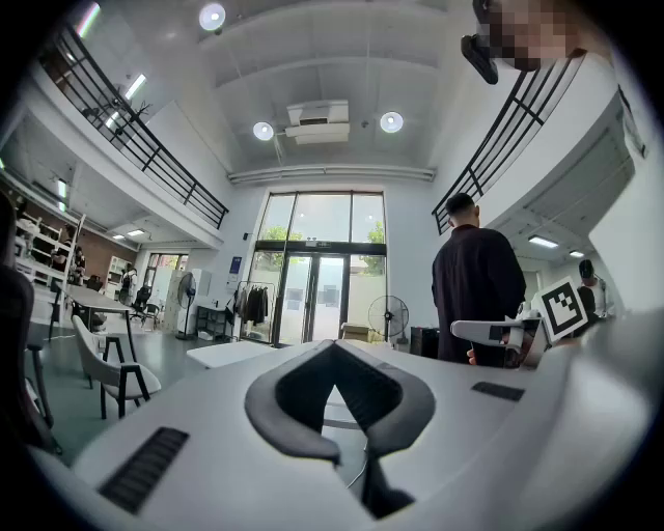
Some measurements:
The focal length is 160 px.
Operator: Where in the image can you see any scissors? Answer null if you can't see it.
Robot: null
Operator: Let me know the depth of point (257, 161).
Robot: From where the picture was taken, point (257, 161) is about 14.1 ft away.
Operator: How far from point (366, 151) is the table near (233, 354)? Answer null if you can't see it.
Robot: The 3D distance between the table near (233, 354) and point (366, 151) comes to 17.5 ft.
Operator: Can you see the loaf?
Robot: No
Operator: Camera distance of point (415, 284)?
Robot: In camera coordinates, point (415, 284) has a depth of 10.2 ft.
